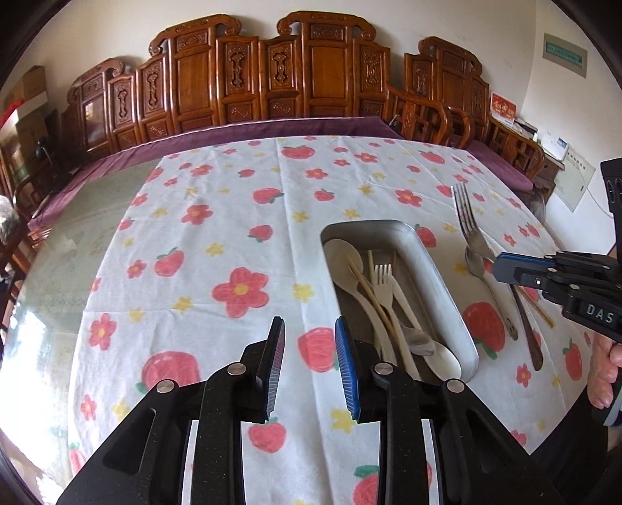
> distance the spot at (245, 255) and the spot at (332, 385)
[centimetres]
That's roughly 19.7 cm.
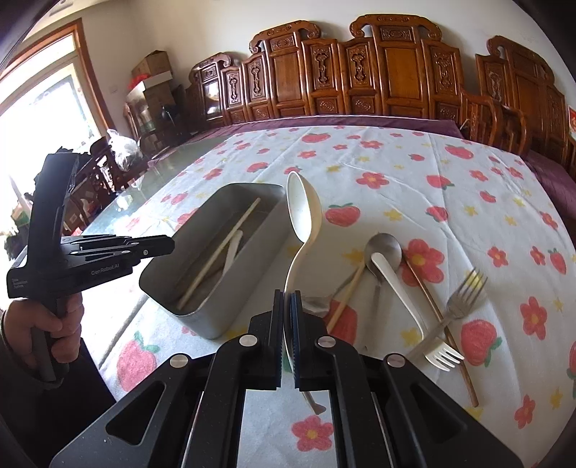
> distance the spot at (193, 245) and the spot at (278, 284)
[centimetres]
That's roughly 14.3 cm.
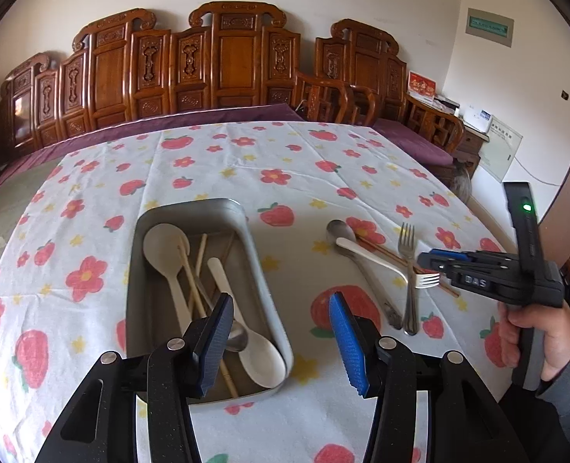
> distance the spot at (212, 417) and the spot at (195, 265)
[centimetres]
That's roughly 16.4 cm.
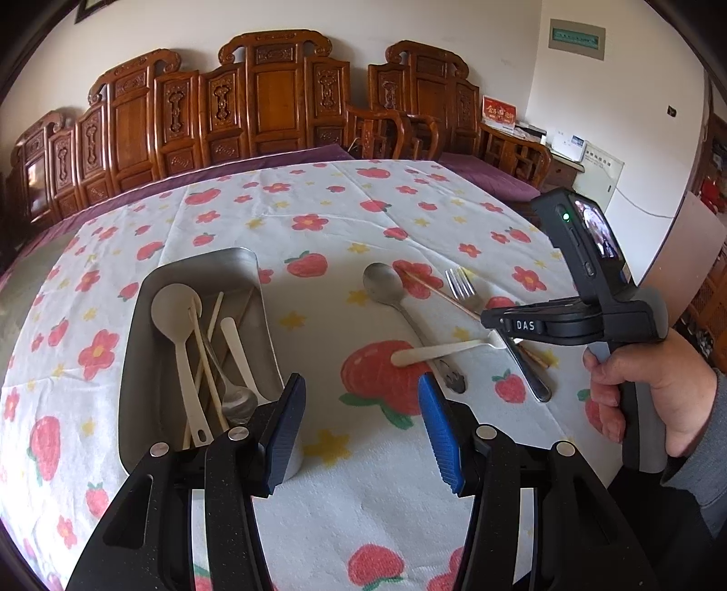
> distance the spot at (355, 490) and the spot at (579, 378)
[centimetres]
That's roughly 25.8 cm.
